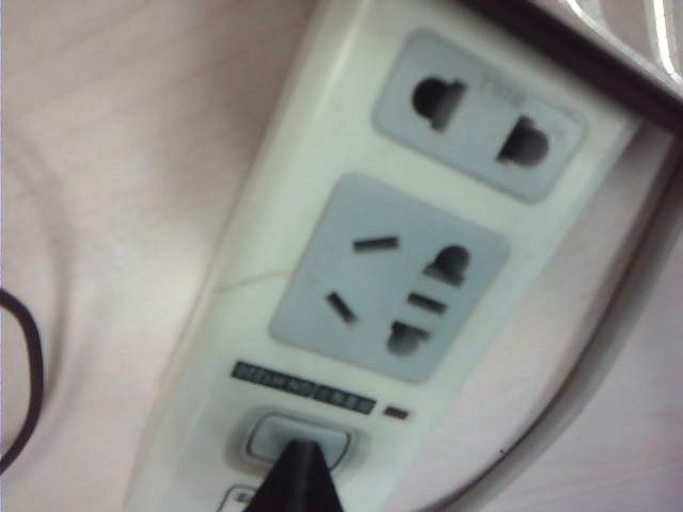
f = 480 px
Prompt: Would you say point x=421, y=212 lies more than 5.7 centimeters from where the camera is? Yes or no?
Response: yes

